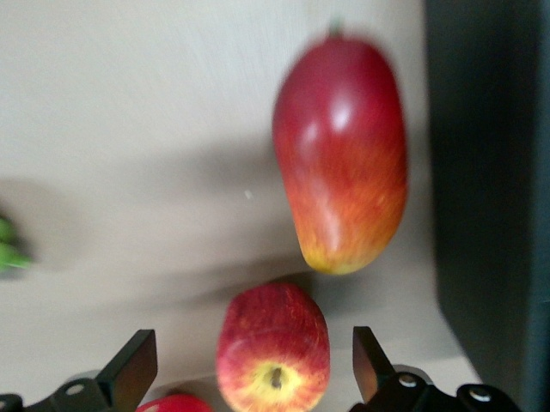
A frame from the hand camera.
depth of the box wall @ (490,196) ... 13.4 cm
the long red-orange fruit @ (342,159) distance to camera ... 14.0 cm
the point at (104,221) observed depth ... 20.9 cm
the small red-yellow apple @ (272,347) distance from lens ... 16.9 cm
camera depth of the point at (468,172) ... 15.1 cm
